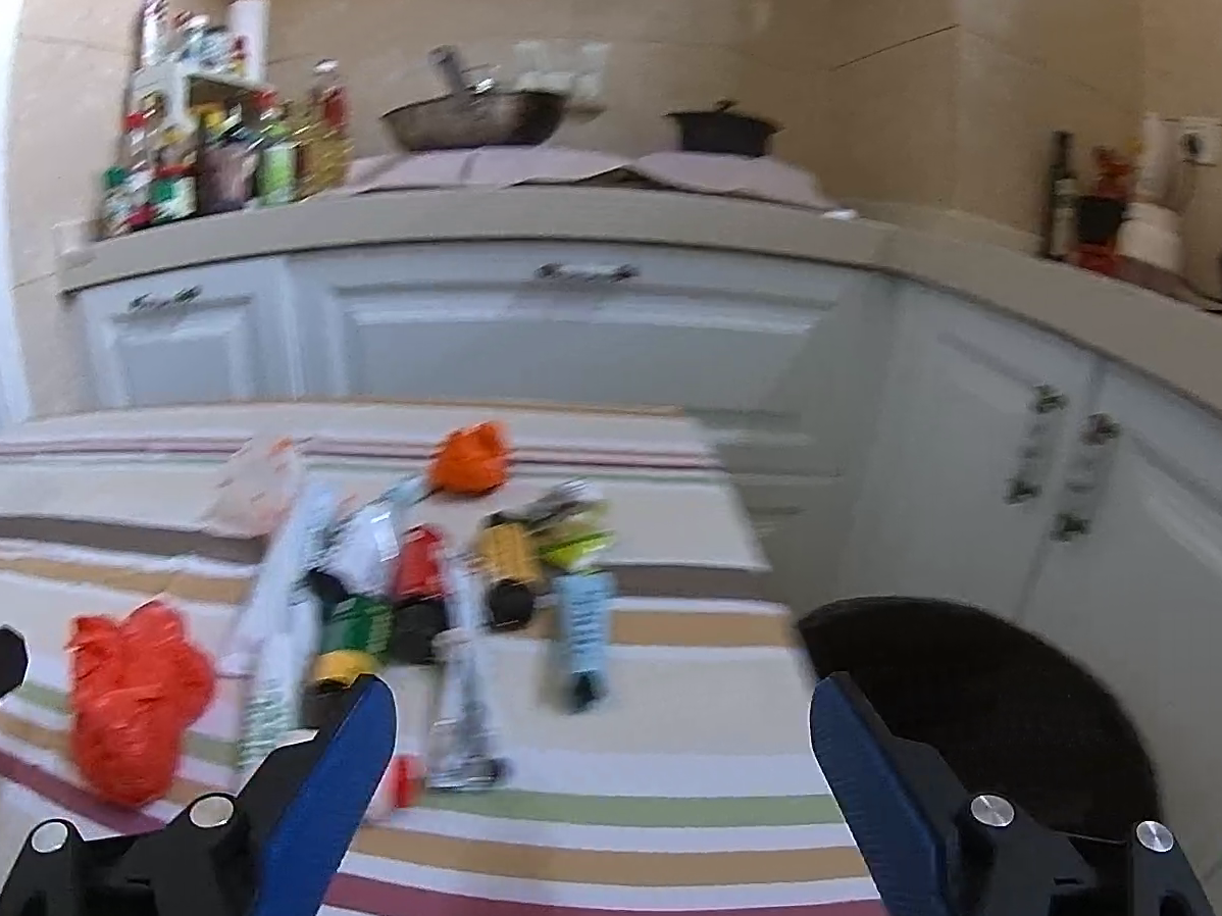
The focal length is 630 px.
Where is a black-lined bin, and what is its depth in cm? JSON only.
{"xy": [991, 709], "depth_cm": 37.7}
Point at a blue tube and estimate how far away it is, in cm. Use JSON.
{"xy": [583, 622], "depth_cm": 24.1}
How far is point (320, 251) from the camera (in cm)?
68.9
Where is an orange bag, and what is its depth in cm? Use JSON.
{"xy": [130, 704], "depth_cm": 14.6}
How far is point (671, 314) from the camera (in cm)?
76.9
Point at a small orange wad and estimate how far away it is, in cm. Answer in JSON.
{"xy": [471, 461], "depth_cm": 34.2}
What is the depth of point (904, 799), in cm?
7.5
